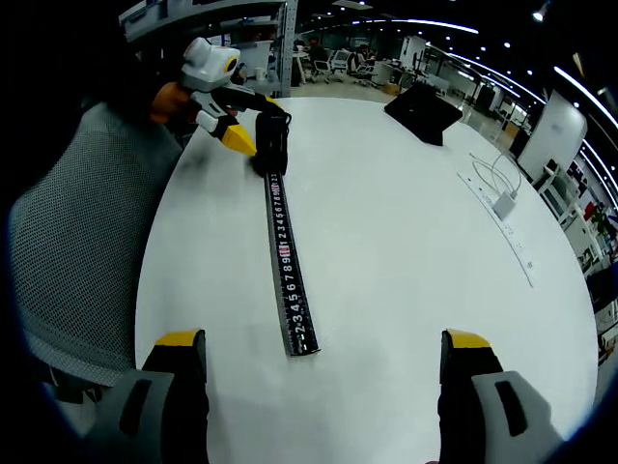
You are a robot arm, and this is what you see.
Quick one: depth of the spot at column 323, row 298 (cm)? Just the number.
19.2
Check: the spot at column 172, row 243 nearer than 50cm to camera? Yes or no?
yes
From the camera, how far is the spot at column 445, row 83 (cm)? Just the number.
334.8
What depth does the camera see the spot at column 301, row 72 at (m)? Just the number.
3.299
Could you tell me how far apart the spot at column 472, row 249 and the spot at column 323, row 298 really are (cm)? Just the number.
23.8
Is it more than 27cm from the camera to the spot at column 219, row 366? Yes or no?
no
